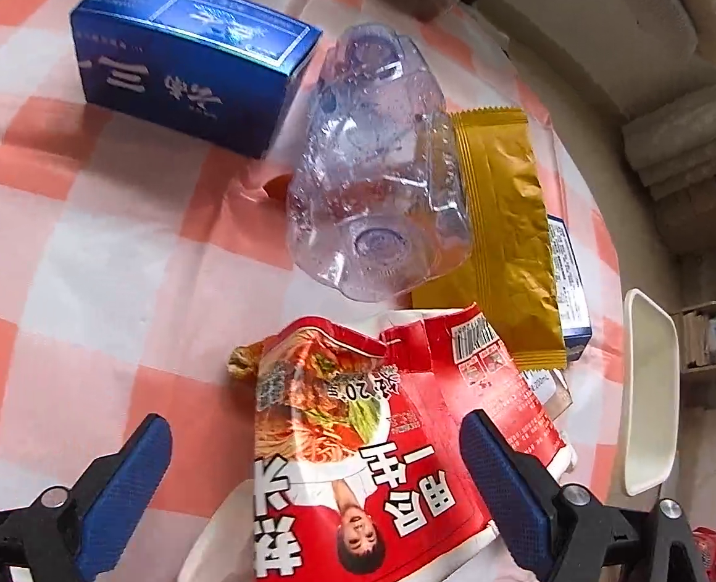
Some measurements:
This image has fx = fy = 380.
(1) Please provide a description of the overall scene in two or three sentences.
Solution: A table covered with a red and white checkered cloth holds several items, including a blue box, a clear plastic bottle, a gold packet and a red food package with Chinese text. Two dark gripper fingers with blue pads extend into the lower part of the view. A pale, shallow container is visible near the right edge.
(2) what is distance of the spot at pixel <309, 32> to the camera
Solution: It's 0.131 m away.
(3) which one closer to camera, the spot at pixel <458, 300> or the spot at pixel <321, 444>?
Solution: Going with the spot at pixel <321, 444>.
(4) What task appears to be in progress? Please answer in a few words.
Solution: Apparently picking up items from a table
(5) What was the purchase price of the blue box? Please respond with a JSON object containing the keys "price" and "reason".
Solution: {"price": null, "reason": "The purchase price cannot be determined from the photo."}
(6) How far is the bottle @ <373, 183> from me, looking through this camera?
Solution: The depth is 0.103 m.
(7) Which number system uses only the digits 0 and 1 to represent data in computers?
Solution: The binary system
